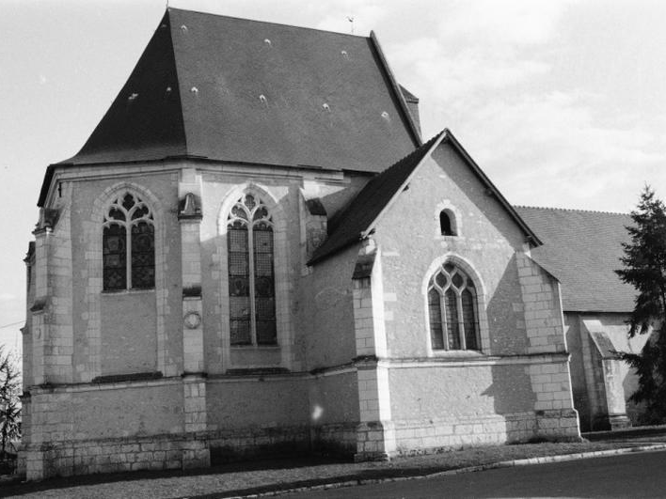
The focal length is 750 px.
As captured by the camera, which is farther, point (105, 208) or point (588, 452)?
point (105, 208)

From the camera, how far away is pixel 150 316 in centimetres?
2147

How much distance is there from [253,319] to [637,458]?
11105 mm

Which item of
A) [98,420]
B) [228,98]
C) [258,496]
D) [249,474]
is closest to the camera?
[258,496]

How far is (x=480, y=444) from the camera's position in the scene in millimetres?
19751

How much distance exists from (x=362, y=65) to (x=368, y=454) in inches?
624

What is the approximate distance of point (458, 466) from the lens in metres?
16.1

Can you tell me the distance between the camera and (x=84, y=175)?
22137 millimetres

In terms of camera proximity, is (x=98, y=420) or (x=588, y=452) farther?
(x=98, y=420)

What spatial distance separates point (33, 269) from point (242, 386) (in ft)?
33.1

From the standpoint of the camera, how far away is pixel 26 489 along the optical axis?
58.8ft

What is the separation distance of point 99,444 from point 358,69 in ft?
53.4

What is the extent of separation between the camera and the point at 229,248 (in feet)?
74.0

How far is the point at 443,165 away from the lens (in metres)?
21.5

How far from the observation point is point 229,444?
20.9 m

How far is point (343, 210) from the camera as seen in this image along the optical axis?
78.0ft

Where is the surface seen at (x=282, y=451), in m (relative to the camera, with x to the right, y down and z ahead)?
(-1.44, 5.78, 21.52)

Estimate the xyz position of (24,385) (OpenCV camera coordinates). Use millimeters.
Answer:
(-10357, 4586, 25367)

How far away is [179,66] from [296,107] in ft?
13.6

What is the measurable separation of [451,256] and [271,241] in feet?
18.5

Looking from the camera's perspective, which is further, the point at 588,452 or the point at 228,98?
the point at 228,98

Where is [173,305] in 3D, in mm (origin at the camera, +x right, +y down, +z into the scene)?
(-4527, 1602, 21408)

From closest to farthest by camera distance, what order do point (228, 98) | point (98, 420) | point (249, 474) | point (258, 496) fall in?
point (258, 496) < point (249, 474) < point (98, 420) < point (228, 98)
